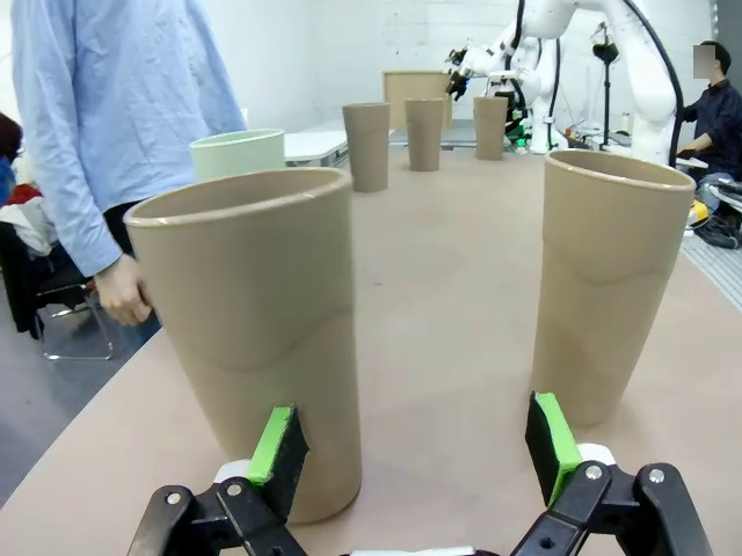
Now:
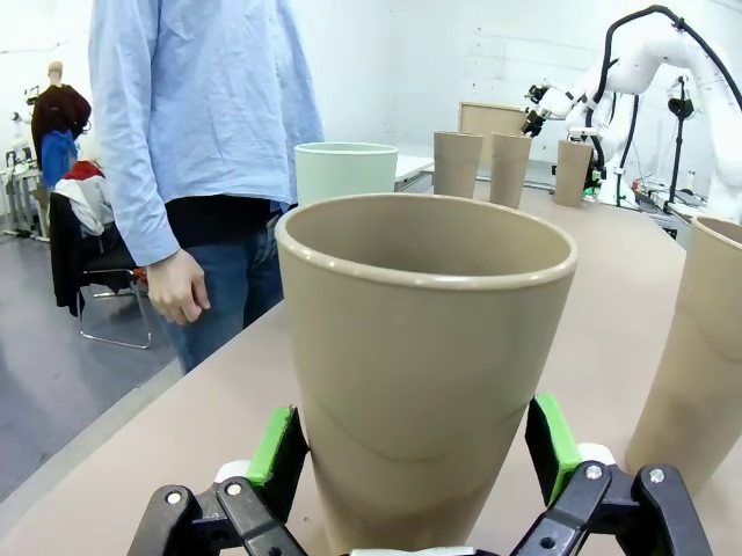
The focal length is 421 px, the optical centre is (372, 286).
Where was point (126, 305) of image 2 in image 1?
[84, 319]
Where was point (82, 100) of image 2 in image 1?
[13, 123]
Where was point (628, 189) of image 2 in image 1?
[561, 136]
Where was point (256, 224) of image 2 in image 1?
hidden
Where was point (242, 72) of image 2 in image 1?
[158, 77]
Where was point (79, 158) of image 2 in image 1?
[18, 182]
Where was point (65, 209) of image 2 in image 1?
[10, 235]
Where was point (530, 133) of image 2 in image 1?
[456, 94]
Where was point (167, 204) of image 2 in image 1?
[105, 214]
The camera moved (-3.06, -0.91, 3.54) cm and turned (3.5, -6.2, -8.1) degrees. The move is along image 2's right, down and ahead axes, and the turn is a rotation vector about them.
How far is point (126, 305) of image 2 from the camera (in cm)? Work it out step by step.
In image 1: (84, 319)
Lens distortion: too large to triangulate
Depth ≈ 223.7 cm
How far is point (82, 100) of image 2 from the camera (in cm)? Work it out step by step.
In image 1: (13, 123)
Lens distortion: too large to triangulate
Depth ≈ 277.2 cm
